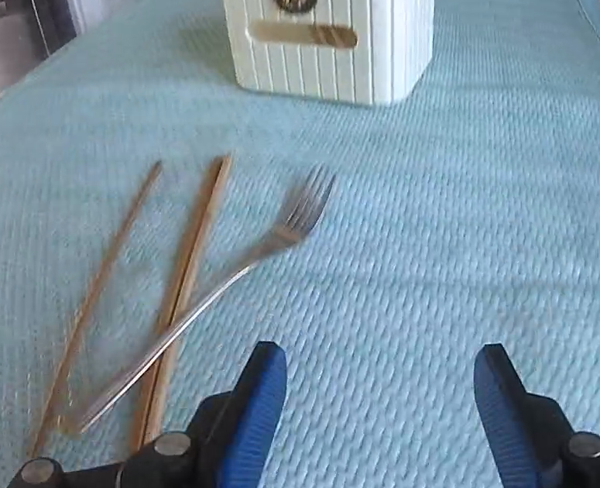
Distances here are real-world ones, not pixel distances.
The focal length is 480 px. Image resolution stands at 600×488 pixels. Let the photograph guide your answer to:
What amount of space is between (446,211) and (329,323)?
100 millimetres

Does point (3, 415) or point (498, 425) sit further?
point (3, 415)

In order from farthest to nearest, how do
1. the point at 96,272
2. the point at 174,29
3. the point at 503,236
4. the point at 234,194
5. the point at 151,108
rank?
the point at 174,29, the point at 151,108, the point at 234,194, the point at 96,272, the point at 503,236

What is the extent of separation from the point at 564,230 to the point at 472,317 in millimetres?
86

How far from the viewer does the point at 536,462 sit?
0.218 feet

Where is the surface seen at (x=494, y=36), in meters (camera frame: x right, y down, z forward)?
(0.202, -0.224, 0.445)

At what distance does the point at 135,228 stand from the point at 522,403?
0.26m

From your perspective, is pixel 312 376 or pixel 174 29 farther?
pixel 174 29

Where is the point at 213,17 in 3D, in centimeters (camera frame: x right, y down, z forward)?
(-12.3, -29.3, 57.0)

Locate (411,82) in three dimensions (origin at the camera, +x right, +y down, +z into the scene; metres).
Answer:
(0.087, -0.129, 0.358)

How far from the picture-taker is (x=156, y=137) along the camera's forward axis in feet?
1.22

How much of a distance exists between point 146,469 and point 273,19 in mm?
337

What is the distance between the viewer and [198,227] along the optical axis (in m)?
0.28

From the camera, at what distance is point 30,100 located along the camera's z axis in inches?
18.93

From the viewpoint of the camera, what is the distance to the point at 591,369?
183 mm

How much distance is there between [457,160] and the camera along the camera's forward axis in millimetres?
299

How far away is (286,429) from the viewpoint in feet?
0.63

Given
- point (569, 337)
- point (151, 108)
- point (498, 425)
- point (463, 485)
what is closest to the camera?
point (498, 425)

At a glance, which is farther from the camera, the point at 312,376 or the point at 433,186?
the point at 433,186

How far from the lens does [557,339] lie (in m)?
0.20

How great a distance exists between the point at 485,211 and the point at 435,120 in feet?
0.35

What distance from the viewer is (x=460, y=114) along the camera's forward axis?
338 mm

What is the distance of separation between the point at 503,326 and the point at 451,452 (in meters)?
0.07
